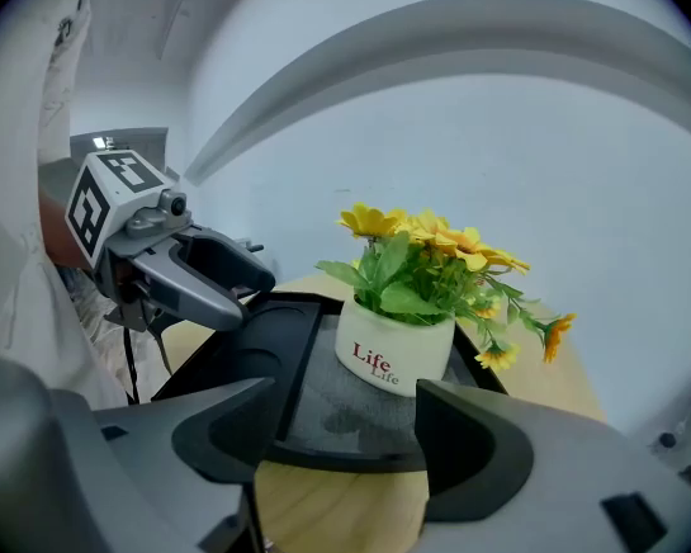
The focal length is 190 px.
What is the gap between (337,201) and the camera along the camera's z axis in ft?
2.314

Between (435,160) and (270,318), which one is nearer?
(270,318)

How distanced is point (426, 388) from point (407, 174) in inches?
23.16

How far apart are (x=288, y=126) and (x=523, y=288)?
1.100 metres

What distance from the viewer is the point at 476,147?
38.8 centimetres

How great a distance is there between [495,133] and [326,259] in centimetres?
71.0

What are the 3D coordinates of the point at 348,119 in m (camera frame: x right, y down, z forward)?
(0.009, -0.558, 0.587)

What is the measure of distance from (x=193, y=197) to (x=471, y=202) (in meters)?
3.047

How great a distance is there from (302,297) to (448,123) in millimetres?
572

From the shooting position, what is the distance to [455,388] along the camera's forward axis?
64 mm

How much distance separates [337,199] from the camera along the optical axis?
0.704m

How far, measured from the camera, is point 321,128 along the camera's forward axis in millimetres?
665

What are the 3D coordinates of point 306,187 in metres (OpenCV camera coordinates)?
(-0.169, -0.388, 0.791)

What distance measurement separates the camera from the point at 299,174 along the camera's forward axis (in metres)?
0.798

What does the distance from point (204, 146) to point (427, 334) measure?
184.6cm

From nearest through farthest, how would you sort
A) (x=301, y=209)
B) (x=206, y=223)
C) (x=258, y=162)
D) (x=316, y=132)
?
(x=316, y=132) → (x=301, y=209) → (x=258, y=162) → (x=206, y=223)

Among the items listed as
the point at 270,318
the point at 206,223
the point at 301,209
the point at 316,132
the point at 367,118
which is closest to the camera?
the point at 270,318

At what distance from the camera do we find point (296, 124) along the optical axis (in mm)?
740

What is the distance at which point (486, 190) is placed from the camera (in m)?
0.403

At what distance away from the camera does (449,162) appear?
17.36 inches

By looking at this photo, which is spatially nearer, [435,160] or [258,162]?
[435,160]

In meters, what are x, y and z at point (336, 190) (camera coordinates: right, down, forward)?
(-0.033, -0.323, 0.697)

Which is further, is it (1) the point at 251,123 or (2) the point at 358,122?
(1) the point at 251,123
